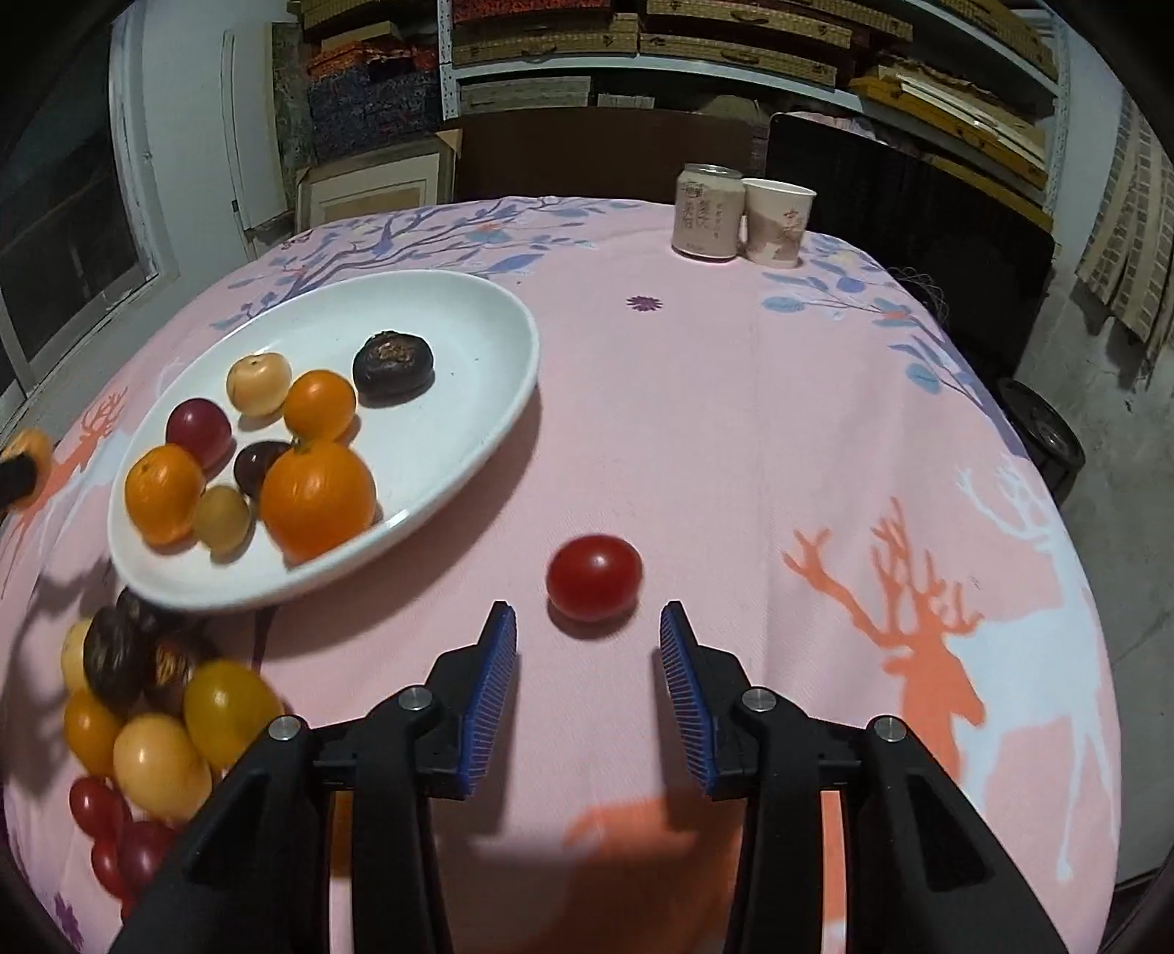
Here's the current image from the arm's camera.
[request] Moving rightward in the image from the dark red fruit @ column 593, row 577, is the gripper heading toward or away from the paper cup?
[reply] toward
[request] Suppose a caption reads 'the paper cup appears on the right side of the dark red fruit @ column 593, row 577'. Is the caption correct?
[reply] yes
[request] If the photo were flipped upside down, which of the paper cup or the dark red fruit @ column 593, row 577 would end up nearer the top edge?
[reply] the dark red fruit
